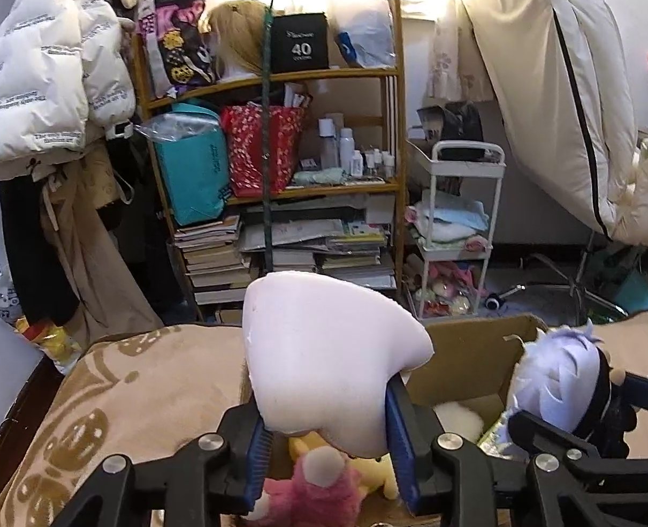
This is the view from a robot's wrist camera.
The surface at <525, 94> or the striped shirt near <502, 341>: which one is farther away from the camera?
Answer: not in the image
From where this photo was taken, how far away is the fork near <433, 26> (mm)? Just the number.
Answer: not in view
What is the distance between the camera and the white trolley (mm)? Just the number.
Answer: 797
